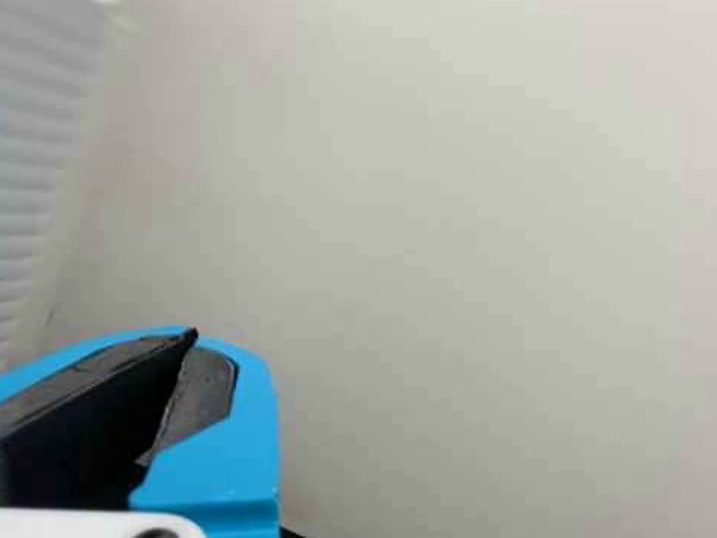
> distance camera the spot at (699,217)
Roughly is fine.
77 centimeters
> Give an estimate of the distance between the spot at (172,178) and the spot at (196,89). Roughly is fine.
11 centimeters
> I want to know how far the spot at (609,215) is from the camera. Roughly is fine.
79 centimeters
